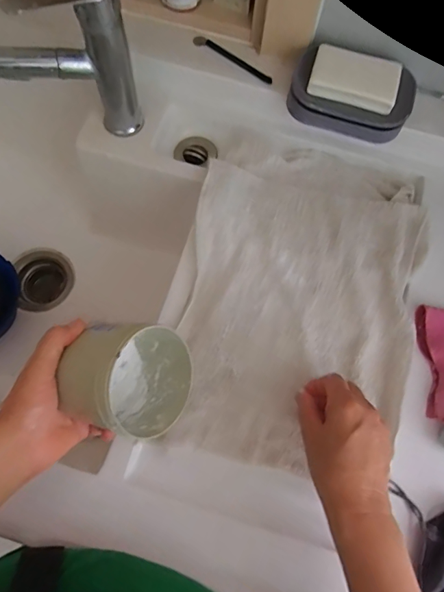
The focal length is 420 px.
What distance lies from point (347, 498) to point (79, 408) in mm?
232

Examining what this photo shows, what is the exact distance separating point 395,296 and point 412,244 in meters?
0.07

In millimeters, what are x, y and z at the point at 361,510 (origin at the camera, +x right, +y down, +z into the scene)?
(107, 165, 322)

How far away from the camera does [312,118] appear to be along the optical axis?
0.51 metres

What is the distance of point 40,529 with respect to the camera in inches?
15.32

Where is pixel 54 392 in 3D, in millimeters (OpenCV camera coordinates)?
(-139, 80, 348)

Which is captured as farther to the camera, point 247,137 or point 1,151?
point 1,151

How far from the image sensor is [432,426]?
444 millimetres

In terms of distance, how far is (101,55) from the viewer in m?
0.45

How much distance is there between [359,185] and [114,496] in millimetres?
473

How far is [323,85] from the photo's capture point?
1.635 feet

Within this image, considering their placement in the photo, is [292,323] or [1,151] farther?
[1,151]

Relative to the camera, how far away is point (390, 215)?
52.7cm

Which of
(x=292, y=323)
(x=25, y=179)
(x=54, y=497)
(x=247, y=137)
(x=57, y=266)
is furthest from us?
(x=25, y=179)

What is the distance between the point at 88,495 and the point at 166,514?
0.08 metres

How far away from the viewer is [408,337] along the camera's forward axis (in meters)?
0.47

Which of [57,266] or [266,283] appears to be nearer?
[266,283]

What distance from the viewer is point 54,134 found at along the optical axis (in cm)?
87.7

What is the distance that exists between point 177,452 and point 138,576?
0.402 feet

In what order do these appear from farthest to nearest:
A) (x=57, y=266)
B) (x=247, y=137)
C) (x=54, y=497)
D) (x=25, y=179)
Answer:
1. (x=25, y=179)
2. (x=57, y=266)
3. (x=247, y=137)
4. (x=54, y=497)

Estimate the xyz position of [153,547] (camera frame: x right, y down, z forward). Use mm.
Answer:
(-66, 240, 399)

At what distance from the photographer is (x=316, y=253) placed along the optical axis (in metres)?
0.51

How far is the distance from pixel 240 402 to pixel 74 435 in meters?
0.17
